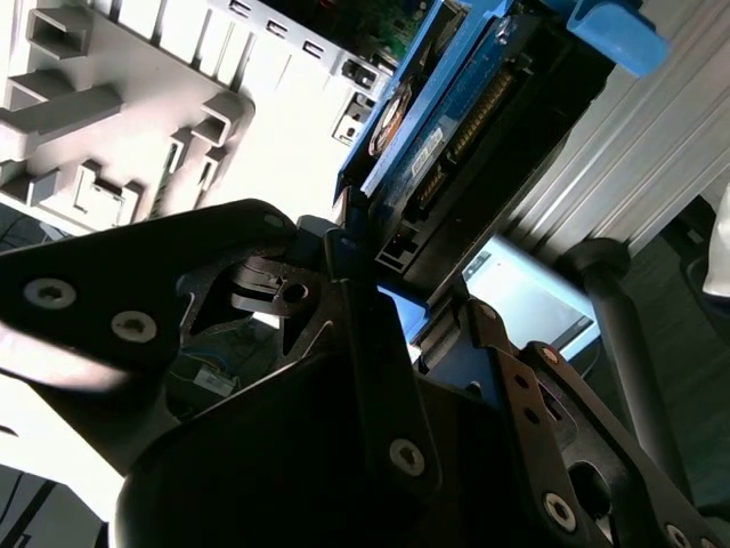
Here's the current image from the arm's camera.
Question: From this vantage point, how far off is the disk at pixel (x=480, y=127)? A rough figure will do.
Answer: Roughly 0.11 m.

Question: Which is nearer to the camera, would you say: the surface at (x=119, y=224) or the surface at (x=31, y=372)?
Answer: The surface at (x=31, y=372).

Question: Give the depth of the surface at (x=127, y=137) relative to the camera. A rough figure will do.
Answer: Roughly 0.45 m.

